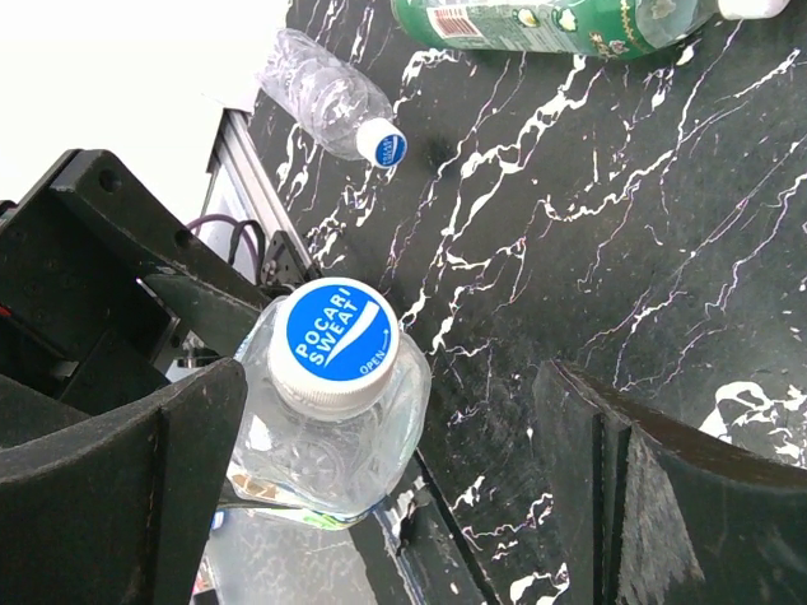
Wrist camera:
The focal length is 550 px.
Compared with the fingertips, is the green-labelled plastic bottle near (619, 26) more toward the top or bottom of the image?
top

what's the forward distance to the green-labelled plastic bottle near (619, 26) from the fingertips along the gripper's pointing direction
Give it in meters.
0.158 m

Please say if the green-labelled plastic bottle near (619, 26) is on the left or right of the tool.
right

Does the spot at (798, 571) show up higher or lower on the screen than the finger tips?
lower

